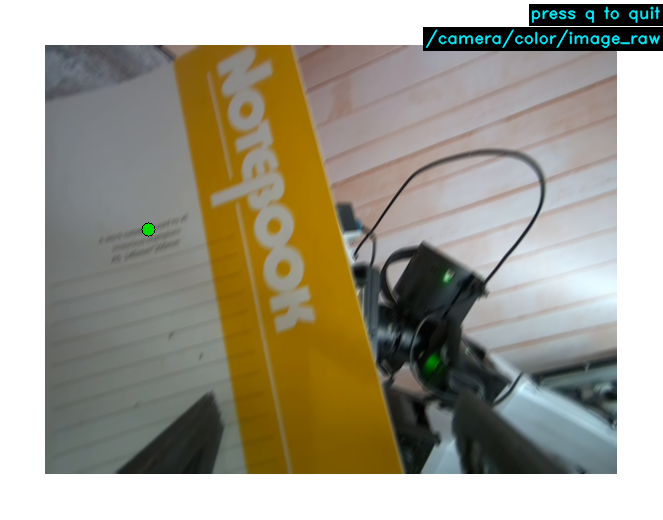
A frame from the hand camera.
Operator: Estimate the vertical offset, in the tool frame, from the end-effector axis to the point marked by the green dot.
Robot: Measured in the wrist cam image, the point marked by the green dot's vertical distance from the end effector's aim line is 2.0 inches up.
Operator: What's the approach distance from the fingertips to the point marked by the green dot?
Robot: Moving straight along its axis, the tool tip reaches the level of the point marked by the green dot after 1.8 inches.
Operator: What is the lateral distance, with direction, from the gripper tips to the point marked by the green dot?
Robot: The TCP must translate sideways to align with the point marked by the green dot, by 3.5 inches to the left.
